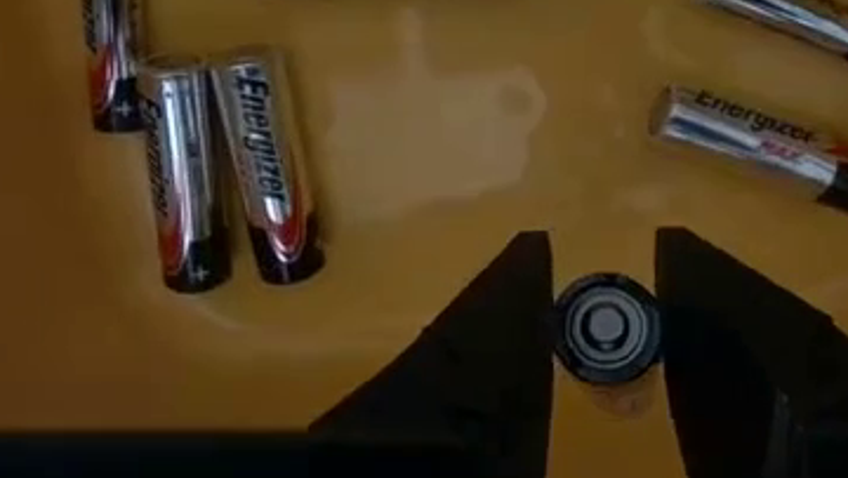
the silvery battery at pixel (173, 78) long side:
49 mm
